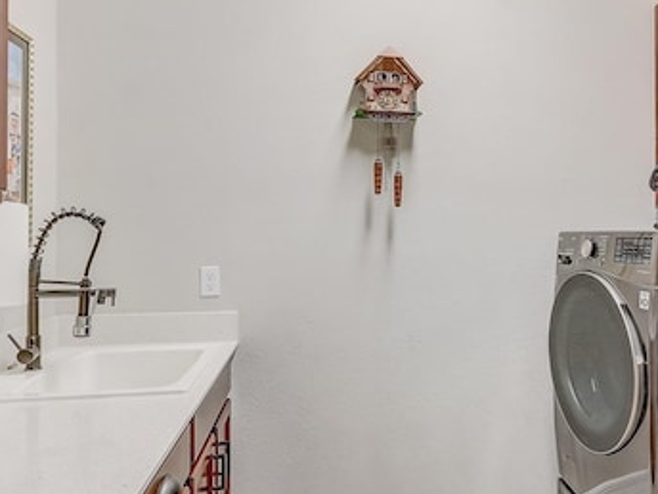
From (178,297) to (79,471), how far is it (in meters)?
1.26

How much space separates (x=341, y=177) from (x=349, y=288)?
0.44 m

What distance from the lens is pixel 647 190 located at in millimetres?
2389

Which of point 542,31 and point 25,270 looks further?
point 542,31

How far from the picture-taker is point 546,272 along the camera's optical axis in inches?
93.9

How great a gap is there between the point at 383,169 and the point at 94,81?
110 cm

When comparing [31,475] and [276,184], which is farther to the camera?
[276,184]

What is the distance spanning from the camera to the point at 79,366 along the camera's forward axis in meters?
2.09

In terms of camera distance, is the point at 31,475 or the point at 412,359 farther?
the point at 412,359

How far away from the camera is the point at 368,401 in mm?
2378

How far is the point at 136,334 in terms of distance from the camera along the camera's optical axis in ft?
7.56

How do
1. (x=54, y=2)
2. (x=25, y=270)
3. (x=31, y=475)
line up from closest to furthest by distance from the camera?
(x=31, y=475), (x=25, y=270), (x=54, y=2)

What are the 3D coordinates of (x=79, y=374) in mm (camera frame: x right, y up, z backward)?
(-777, -401, -2061)

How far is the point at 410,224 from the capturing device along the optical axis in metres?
2.35

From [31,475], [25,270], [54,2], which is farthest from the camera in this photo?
[54,2]

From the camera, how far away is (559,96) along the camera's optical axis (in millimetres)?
2375

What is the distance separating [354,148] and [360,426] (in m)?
1.10

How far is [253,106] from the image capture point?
7.59ft

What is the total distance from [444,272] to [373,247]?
31 centimetres

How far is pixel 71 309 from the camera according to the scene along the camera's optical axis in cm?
231

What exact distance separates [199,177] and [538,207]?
136cm

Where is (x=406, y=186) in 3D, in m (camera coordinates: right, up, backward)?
(0.32, 0.24, -2.35)

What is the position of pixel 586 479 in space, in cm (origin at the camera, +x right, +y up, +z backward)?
(89, -80, -197)
